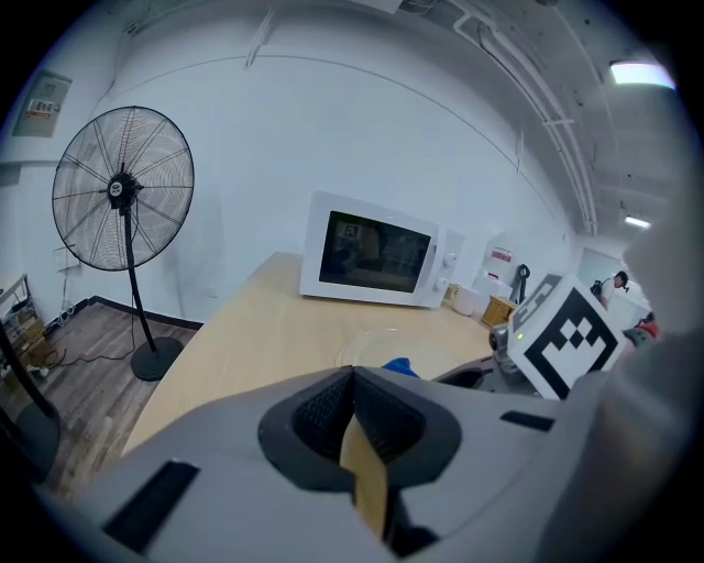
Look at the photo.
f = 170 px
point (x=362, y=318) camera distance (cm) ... 37.9
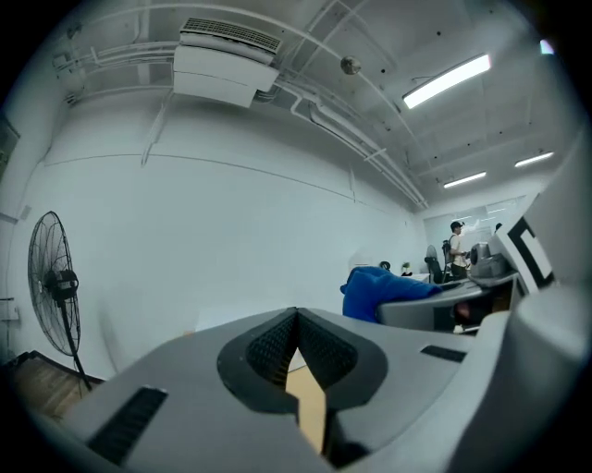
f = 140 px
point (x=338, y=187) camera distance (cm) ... 196.6
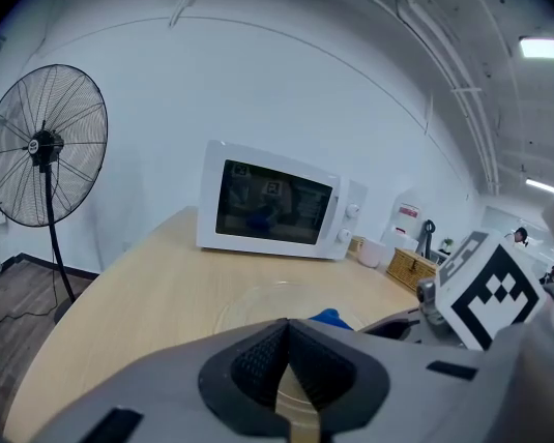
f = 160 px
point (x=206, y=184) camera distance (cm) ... 32.3
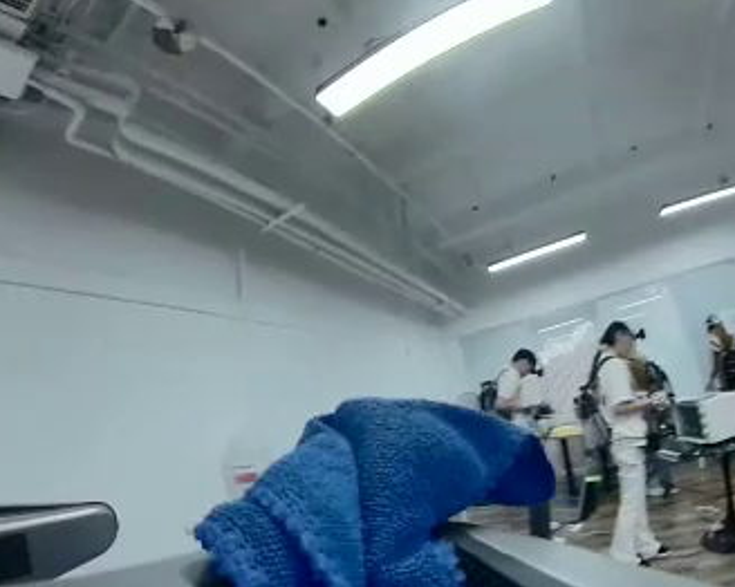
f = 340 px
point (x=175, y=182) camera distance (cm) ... 188.4
